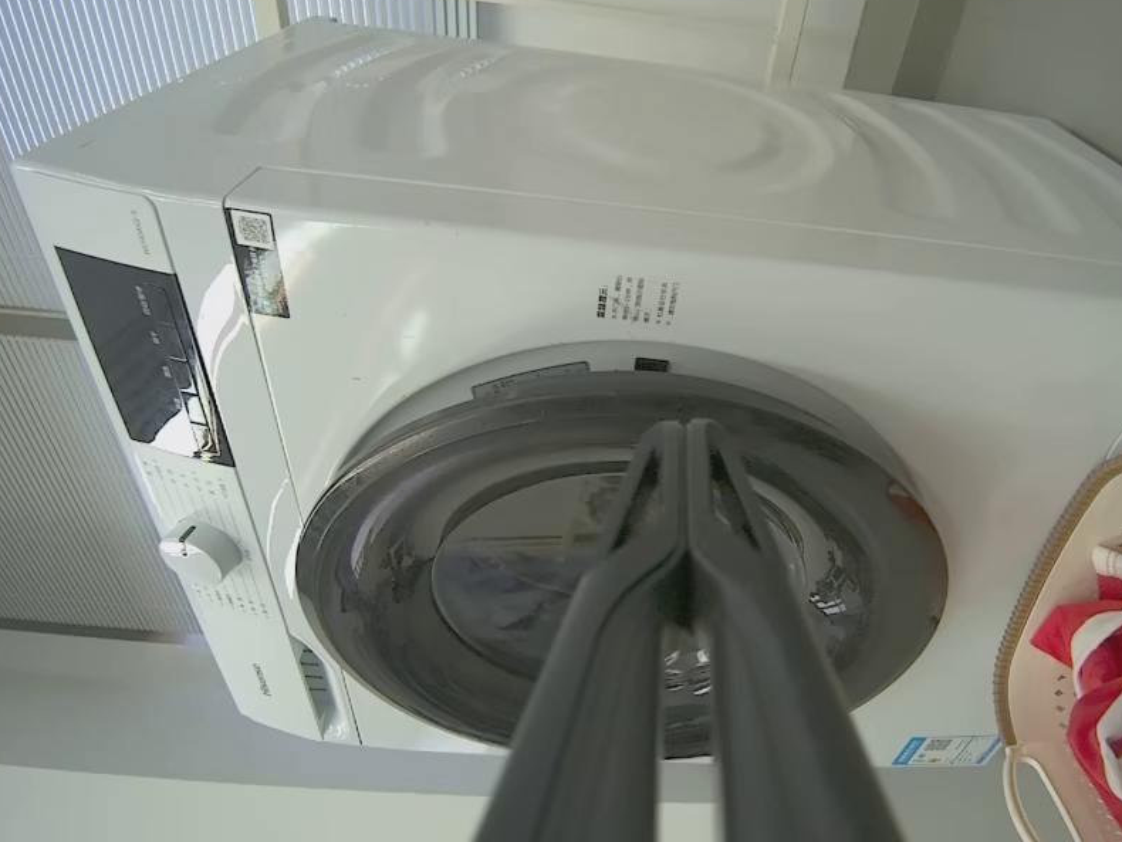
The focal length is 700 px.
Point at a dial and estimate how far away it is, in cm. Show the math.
Location: (198, 553)
Edges: (174, 526), (225, 576)
Size in pixels = sqrt((225 - 174)**2 + (576 - 526)**2) = 71 px
Actual size ~ 5.3 cm
Depth = focal length * actual size / size in pixels = 700 * 5.3 / 71 = 52.3 cm
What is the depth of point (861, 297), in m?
0.407
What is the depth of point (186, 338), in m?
0.428
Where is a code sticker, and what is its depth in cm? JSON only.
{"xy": [254, 232], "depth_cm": 38.5}
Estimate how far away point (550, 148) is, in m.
0.494
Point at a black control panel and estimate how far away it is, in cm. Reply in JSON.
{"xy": [139, 354], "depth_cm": 43.8}
